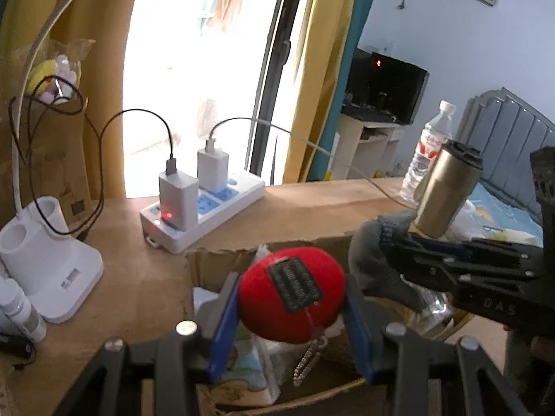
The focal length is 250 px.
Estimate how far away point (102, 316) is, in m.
0.18
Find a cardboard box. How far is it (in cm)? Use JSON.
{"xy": [333, 375], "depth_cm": 18.8}
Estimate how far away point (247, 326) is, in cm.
10.3
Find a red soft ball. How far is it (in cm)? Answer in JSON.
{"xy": [292, 294], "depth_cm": 9.8}
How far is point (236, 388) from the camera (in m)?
0.13
